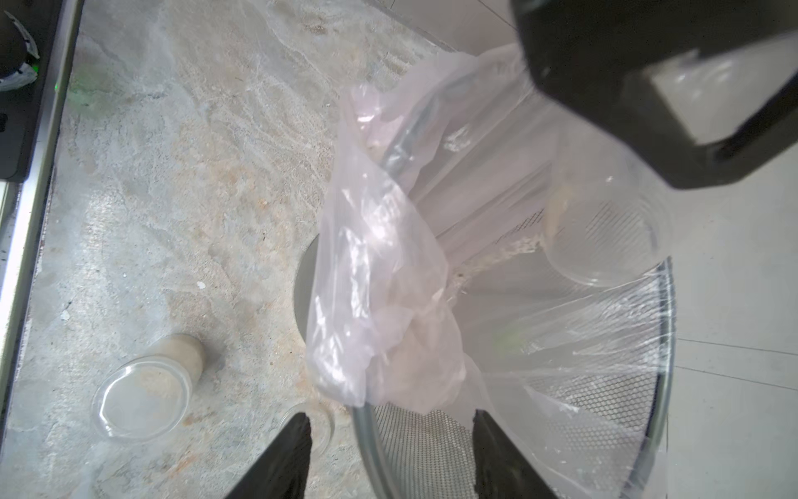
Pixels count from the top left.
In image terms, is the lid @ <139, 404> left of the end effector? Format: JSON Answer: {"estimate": true}
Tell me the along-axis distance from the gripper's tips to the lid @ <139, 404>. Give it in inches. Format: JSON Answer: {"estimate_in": 2.9}
